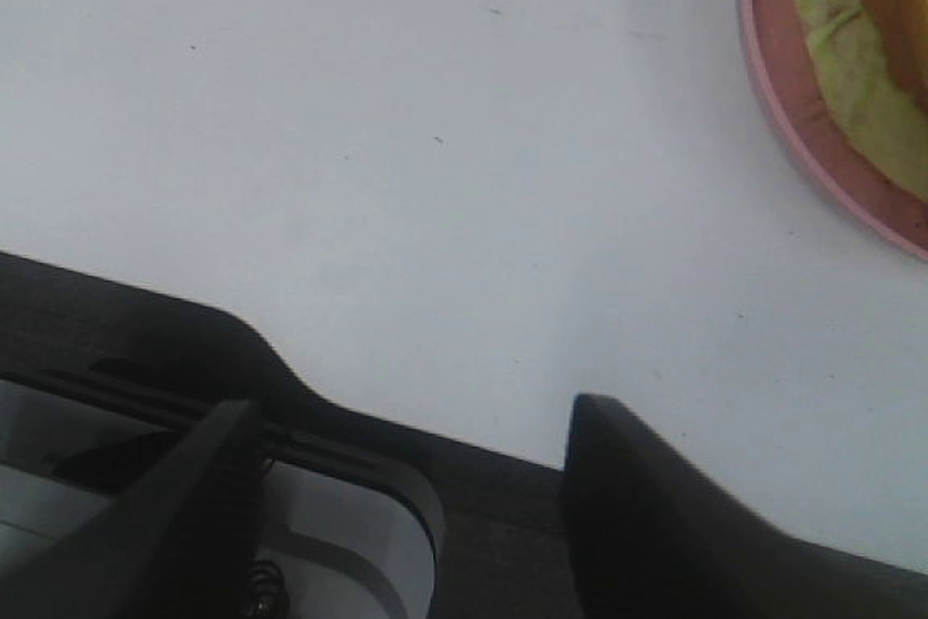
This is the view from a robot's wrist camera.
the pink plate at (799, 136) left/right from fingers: 14 centimeters to the right.
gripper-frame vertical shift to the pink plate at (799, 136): 1 centimeter up.
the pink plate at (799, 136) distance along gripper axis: 17 centimeters.
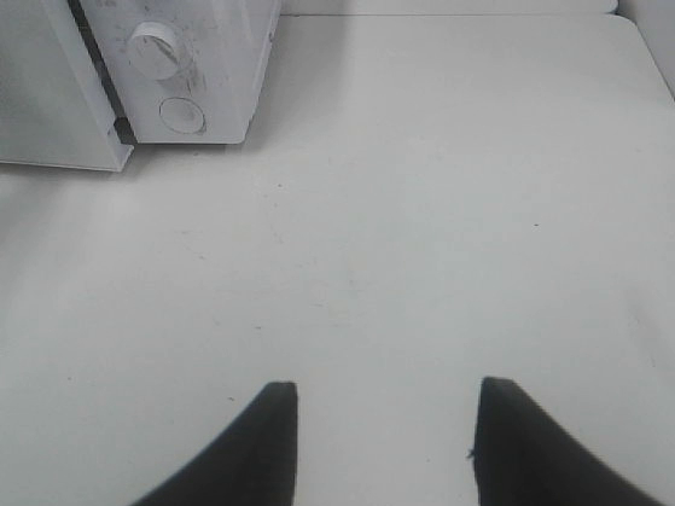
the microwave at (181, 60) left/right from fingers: 14 centimeters to the left.
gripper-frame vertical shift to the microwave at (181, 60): 5 centimeters up.
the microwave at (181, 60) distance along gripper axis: 38 centimeters.
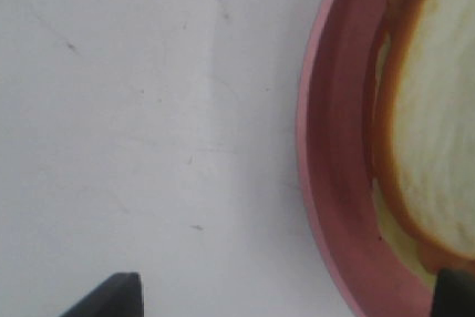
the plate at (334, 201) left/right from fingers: 2 centimeters to the right.
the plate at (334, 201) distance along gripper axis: 8 centimeters.
